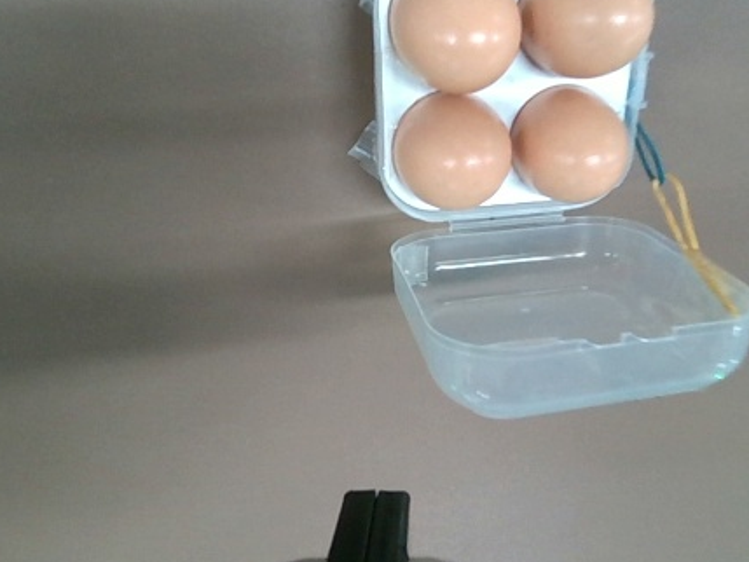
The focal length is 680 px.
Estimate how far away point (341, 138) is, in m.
0.280
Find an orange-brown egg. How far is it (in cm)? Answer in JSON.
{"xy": [451, 137], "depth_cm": 23.6}
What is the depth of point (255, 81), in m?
0.262
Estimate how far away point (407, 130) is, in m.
0.244
